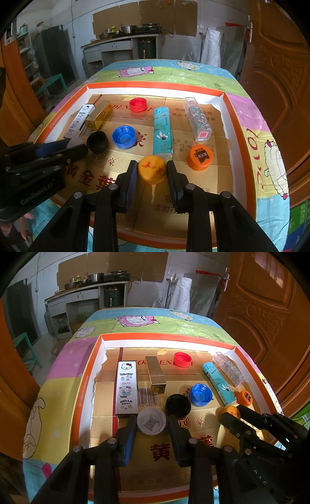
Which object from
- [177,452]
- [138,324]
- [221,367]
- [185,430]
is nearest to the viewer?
[177,452]

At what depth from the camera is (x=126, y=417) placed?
0.128 m

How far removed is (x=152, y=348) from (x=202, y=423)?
156 mm

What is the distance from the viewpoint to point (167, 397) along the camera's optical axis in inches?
5.94

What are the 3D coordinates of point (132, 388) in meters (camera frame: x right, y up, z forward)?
(-0.025, -0.002, 0.138)

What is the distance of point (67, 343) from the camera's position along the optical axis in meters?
0.215

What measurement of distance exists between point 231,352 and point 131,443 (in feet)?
0.929

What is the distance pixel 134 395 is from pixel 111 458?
80 millimetres

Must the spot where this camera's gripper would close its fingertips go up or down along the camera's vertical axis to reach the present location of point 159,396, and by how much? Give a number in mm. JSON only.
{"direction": "up", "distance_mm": 23}

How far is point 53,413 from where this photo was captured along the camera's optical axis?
115 mm

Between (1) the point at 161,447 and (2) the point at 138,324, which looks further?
(2) the point at 138,324

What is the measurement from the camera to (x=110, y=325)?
0.279m

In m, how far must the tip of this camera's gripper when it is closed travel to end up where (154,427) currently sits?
0.012

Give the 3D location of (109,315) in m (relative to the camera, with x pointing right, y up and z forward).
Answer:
(-0.153, 0.249, 0.337)

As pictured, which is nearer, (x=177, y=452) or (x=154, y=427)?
(x=177, y=452)

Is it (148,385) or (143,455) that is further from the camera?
(148,385)

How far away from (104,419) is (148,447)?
0.191ft

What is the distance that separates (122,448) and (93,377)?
0.117m

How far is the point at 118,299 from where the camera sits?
3.844 feet

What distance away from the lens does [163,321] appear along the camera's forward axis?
0.321 m

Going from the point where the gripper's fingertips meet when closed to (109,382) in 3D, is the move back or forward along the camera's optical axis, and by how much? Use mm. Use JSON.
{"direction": "forward", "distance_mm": 26}

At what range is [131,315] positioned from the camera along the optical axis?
34.1 cm

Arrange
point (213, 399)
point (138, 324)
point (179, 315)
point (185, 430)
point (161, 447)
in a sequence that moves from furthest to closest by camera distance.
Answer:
point (179, 315), point (138, 324), point (213, 399), point (161, 447), point (185, 430)

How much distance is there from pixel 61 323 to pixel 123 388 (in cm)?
197.7

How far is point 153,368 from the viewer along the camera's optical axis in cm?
15.3

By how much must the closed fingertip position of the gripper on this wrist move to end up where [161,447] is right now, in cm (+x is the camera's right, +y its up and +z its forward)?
(0.8, -2.9, -1.5)

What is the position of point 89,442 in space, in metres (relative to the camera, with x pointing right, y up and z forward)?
(-0.070, -0.061, 0.107)
